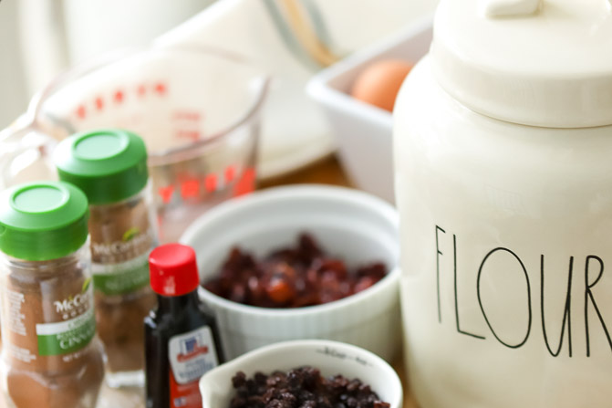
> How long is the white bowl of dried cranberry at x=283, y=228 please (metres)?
0.107 meters
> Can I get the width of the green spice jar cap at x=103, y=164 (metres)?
0.041 meters
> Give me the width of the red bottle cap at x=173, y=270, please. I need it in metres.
0.022 meters
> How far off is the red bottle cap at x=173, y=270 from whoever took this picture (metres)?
0.650 meters
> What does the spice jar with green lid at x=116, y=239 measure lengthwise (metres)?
0.113 meters
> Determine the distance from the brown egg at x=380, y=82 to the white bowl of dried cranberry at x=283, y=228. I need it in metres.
0.089 meters
